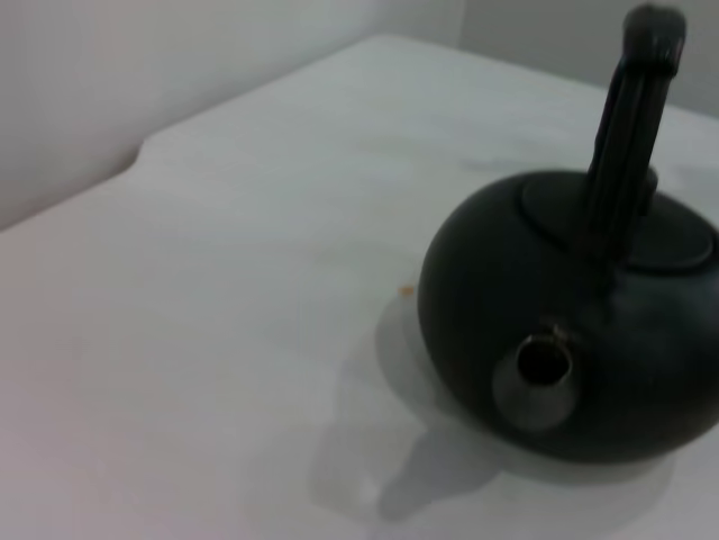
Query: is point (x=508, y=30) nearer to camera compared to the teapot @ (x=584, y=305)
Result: No
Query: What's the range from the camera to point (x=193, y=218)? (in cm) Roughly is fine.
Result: About 39 cm
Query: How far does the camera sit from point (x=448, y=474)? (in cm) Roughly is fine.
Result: About 26 cm
